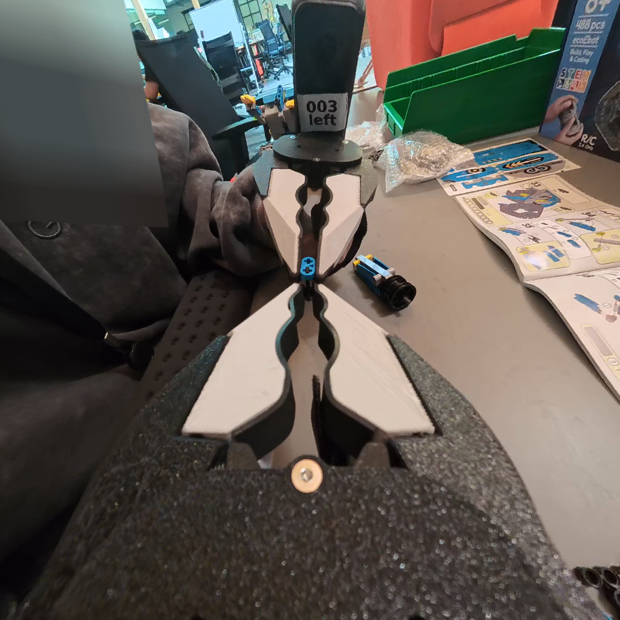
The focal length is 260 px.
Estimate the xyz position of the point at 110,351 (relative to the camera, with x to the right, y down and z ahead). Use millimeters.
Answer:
(-207, 43, 271)

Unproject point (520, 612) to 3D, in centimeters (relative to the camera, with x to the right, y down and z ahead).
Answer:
(3.0, 4.3, 3.7)

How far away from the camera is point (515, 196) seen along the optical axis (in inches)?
13.54

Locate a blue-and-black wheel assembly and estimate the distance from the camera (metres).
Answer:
[386, 282], 0.265 metres

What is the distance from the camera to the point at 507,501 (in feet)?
0.168

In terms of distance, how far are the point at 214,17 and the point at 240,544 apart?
6145mm

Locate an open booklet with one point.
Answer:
[553, 241]

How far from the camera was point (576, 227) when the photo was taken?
26.9 cm

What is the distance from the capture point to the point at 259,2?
4540mm

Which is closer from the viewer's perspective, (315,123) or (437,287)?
(315,123)

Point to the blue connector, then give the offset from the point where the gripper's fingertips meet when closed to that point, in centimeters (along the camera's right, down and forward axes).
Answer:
(308, 268), offset (0.0, -0.7, -1.4)

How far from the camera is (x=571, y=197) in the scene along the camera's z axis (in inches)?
12.47

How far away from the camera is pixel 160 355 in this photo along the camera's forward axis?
0.282 meters

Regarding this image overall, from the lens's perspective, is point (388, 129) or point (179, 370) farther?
point (388, 129)

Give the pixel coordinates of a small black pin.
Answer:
(308, 292)

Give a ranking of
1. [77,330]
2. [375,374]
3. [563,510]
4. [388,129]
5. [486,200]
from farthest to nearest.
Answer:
[388,129]
[486,200]
[77,330]
[563,510]
[375,374]

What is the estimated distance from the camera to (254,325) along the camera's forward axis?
3.91 inches

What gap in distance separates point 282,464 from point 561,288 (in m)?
0.282

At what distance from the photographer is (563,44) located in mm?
356

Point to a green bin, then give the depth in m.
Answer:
[470, 94], 0.420 m

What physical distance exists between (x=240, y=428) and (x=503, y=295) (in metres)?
0.284

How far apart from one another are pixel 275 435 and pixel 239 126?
3.970ft

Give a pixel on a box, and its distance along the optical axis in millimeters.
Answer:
[587, 74], 342 millimeters
